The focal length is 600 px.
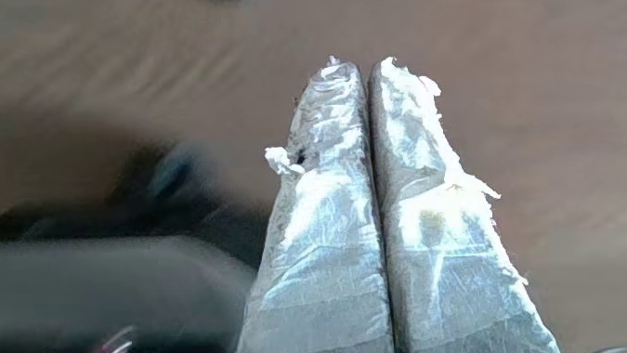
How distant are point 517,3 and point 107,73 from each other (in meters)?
0.475

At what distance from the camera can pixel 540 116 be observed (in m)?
0.627

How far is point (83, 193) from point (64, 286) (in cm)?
29.0

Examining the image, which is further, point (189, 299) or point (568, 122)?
point (568, 122)

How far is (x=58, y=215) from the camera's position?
1.873ft

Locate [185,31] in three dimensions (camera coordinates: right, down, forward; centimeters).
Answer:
(-14.7, -16.6, 67.4)

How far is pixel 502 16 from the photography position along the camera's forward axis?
0.593 metres

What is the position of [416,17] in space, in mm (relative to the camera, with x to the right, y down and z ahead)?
(107, -166, 612)

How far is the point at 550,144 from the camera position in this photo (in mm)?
638

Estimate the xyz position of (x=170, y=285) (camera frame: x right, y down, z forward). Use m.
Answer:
(-0.117, 0.089, 0.501)

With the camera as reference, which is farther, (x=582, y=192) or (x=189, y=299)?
(x=582, y=192)

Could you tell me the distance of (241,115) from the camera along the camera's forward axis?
0.702 metres

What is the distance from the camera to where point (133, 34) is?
0.689 metres

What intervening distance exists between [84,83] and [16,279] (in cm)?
28.3

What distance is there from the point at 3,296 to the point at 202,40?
0.328m

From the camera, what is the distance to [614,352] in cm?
72.4

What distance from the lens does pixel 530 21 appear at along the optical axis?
59.0cm

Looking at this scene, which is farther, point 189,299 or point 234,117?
point 234,117

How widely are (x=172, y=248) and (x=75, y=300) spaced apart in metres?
0.114

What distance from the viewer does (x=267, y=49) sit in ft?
2.174

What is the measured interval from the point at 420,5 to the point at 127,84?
14.13 inches
